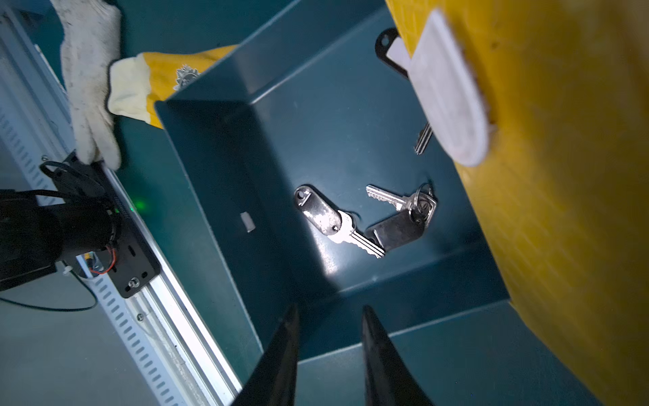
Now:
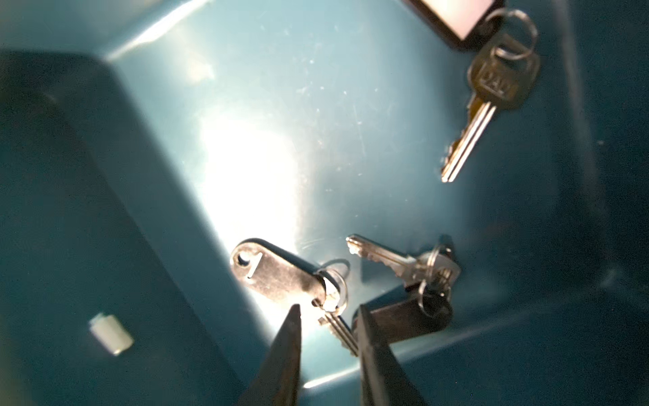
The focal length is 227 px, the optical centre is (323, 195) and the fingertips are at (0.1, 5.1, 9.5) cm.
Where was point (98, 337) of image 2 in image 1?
[242, 221]
